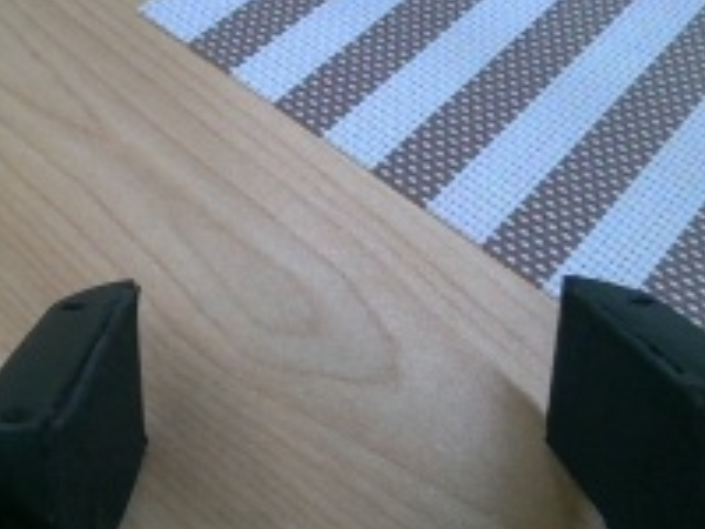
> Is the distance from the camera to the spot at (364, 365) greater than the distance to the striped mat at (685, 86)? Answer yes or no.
No.
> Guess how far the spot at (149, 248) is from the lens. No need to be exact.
12 cm.
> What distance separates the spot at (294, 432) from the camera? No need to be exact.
11 cm.
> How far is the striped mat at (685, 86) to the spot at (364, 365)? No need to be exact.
8 cm.
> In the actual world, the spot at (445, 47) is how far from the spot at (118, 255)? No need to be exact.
7 cm.
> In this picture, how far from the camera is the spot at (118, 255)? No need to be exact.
12 cm.
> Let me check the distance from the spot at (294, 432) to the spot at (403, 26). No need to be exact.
8 cm.
